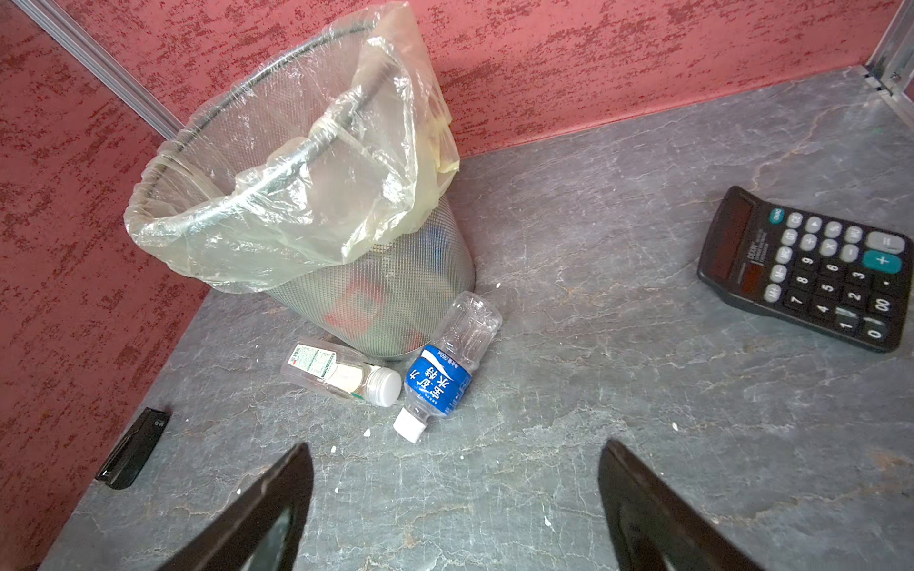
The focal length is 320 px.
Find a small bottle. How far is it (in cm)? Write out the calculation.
Position in the image: (439, 377)
Endpoints: (420, 354), (469, 383)
Apparent size = √((469 − 420)² + (383 − 354)²) = 57 px
Actual size ≈ 6.0 cm
Distance = focal length × actual size ÷ apparent size = 320 × 6.0 ÷ 57 = 33.7 cm
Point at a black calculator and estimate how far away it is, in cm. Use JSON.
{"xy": [801, 266], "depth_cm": 29.6}
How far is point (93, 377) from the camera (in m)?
0.581
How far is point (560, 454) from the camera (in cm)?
30.9
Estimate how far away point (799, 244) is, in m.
0.307
